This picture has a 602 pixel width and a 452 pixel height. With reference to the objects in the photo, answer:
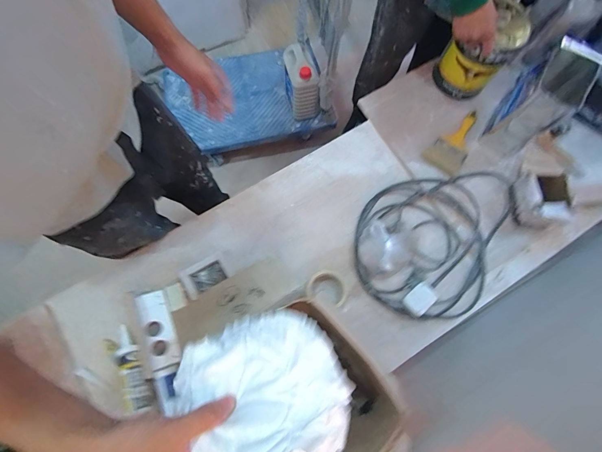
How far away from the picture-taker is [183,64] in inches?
21.27

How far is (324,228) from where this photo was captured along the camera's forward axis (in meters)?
0.884

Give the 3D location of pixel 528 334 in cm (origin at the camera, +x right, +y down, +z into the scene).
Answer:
(86.9, 41.4, 122.8)

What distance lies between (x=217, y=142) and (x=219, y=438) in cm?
120.4

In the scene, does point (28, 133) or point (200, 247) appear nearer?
point (28, 133)

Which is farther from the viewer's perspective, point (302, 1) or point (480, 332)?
point (480, 332)

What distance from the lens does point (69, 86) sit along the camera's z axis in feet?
0.999

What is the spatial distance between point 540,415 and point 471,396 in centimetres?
20.9

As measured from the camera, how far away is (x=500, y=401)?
1167 mm

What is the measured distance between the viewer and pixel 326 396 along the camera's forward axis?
31.7cm

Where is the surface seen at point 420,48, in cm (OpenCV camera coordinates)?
(33.4, -49.5, 90.0)

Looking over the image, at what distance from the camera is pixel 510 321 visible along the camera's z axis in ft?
4.245

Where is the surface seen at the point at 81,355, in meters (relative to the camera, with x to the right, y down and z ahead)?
(-0.530, 0.312, 0.777)

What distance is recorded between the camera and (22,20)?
241 millimetres

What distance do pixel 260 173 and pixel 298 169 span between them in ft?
1.816

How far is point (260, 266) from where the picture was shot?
60.5cm

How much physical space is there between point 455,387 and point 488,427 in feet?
0.515

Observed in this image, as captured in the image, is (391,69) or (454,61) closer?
(454,61)

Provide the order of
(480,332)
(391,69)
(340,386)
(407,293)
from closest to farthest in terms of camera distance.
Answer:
(340,386), (407,293), (391,69), (480,332)

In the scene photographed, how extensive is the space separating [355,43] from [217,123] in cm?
81.0

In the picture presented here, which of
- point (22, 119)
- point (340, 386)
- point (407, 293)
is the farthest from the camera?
point (407, 293)

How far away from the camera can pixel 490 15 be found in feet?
2.250

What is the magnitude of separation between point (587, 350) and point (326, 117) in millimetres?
1238
